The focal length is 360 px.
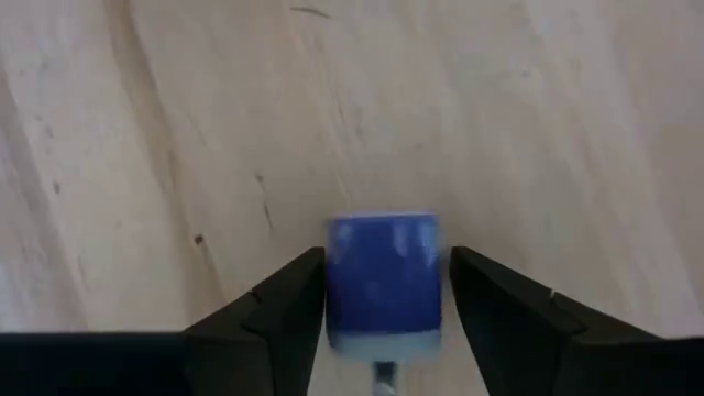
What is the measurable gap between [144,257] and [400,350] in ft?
0.294

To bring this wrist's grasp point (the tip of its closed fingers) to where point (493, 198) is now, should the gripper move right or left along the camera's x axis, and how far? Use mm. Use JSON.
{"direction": "right", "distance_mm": 34}

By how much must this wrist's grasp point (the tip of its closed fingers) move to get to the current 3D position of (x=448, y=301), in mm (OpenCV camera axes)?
(20, 14, 4)

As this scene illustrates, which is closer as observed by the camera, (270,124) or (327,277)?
(327,277)

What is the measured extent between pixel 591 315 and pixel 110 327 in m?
0.139

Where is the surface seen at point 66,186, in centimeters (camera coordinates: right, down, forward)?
(-9.8, -0.5, 11.9)

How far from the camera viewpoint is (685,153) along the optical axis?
109 mm

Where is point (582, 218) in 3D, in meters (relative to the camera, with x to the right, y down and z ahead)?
(0.072, 0.006, 0.111)

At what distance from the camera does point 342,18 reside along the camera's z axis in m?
0.114

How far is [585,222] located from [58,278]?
17.5 cm

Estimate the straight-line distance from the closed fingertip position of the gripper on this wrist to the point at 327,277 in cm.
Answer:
2.6

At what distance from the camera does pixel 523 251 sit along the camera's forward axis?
0.112 meters

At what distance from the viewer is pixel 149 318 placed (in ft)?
0.389

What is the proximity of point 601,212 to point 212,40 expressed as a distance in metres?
0.137

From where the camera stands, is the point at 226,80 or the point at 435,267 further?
the point at 226,80

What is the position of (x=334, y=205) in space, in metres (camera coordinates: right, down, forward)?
(-0.006, 0.002, 0.115)

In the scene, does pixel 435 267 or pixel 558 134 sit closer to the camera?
pixel 435 267

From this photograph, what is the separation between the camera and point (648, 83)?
0.109 meters

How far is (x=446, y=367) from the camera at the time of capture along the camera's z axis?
0.113 meters

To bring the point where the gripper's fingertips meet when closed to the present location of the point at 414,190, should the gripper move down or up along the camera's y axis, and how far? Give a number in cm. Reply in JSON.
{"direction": "up", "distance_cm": 2.1}

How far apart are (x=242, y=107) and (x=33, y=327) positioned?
0.343ft

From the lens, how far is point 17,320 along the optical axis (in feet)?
0.397

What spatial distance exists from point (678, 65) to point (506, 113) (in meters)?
0.054

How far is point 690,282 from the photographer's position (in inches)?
4.30

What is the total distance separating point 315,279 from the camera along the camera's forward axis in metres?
0.086
